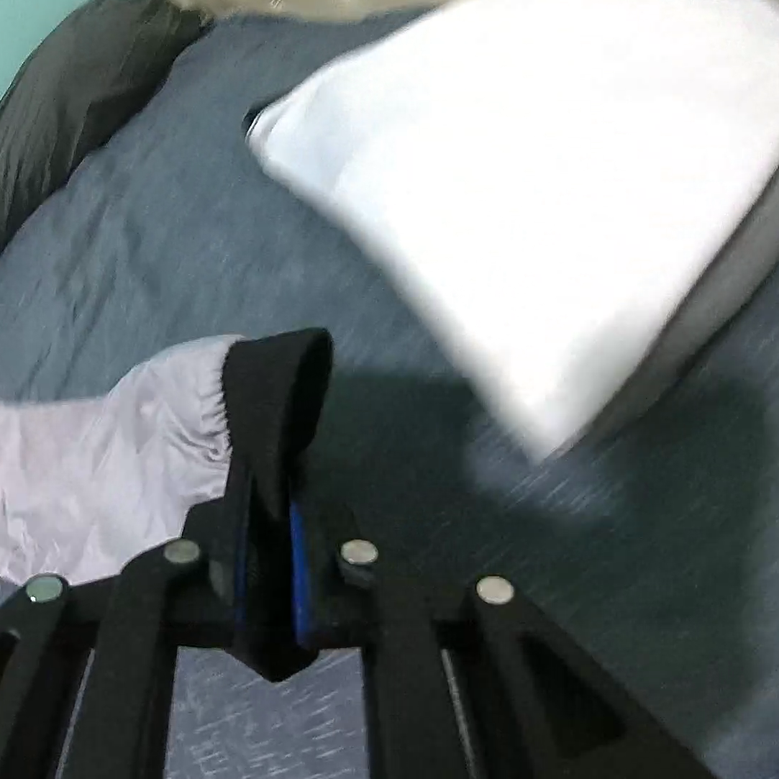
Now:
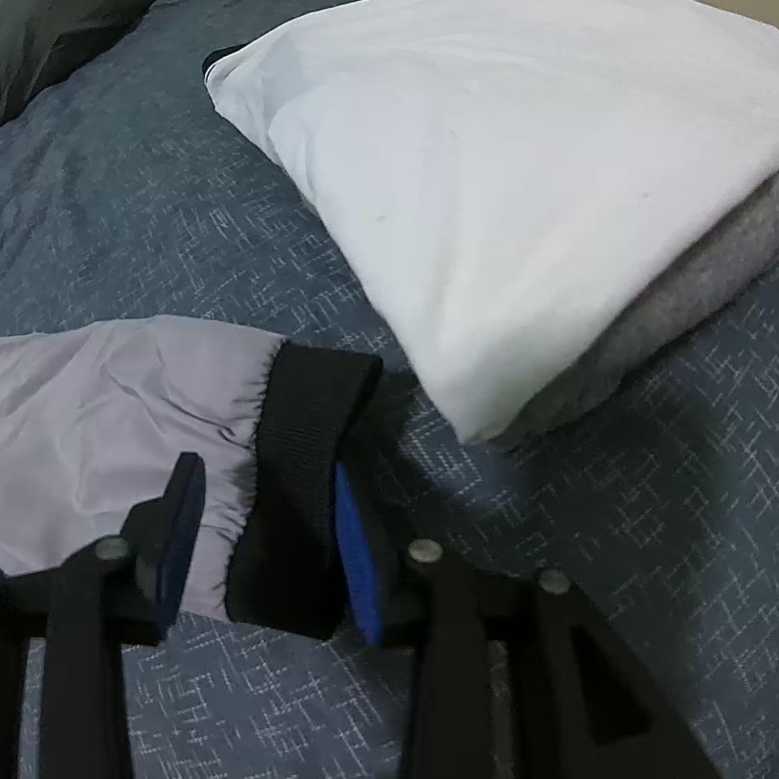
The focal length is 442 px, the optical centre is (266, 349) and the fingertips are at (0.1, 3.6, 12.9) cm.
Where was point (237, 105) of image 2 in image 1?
[289, 163]
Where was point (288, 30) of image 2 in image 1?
[323, 80]
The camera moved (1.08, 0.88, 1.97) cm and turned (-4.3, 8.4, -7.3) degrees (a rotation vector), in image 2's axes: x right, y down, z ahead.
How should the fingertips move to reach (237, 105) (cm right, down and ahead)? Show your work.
Same point in image 1: (289, 163)
Lens distortion: too large to triangulate
Depth by eye: about 25.7 cm
Right of the camera: about -1.9 cm
Down from the camera: about -16.0 cm
From the fingertips = (right, down, depth) - fingertips = (-1.9, -16.0, 25.7) - (0.1, 3.6, 12.9) = (-2.0, -19.6, 12.8) cm
Between the fingers? no
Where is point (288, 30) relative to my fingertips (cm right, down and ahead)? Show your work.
Same point in image 1: (323, 80)
Lens distortion: too large to triangulate
Depth by eye: about 22.0 cm
Right of the camera: about 1.4 cm
Down from the camera: about -19.6 cm
From the fingertips = (right, down, depth) - fingertips = (1.4, -19.6, 22.0) - (0.1, 3.6, 12.9) = (1.3, -23.2, 9.1) cm
Between the fingers? no
